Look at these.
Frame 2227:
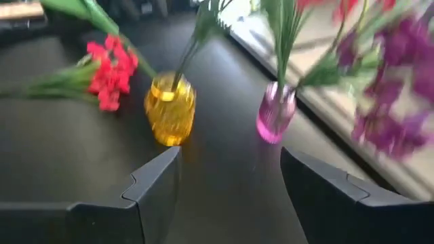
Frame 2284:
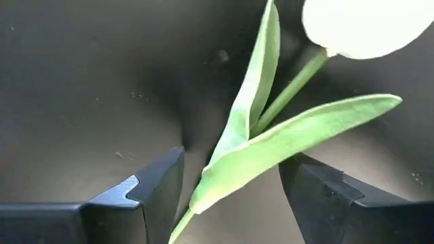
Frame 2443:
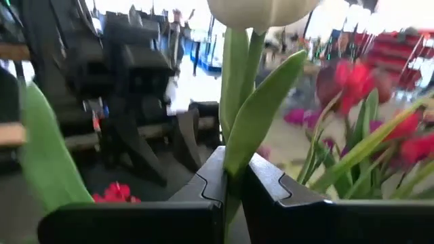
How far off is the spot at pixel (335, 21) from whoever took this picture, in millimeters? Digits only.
3648
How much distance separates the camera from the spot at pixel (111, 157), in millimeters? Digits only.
213
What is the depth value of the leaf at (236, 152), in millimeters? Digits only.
87
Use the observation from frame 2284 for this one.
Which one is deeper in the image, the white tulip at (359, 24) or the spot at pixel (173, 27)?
spot at pixel (173, 27)
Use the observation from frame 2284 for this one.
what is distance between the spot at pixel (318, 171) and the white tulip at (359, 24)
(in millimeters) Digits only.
49
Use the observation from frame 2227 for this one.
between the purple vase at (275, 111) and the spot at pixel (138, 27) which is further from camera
spot at pixel (138, 27)
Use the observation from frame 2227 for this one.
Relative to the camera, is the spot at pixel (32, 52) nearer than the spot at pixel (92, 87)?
no
